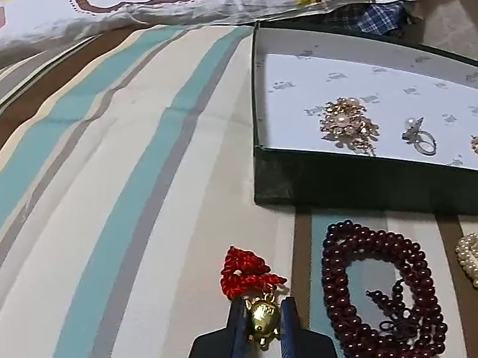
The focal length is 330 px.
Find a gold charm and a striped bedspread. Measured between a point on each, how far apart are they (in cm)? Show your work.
Gold charm: pixel (262, 307), depth ≈ 12.6 cm
Striped bedspread: pixel (45, 246), depth ≈ 13.9 cm
Offset in the image plane ≈ 10.9 cm
Depth offset = 13.9 − 12.6 = 1.3 cm
Distance = √(offset in the image plane² + depth offset²) = √(10.9² + 1.3²) = 11.0 cm
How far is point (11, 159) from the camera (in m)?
0.178
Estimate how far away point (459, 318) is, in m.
0.132
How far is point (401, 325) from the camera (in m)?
0.125
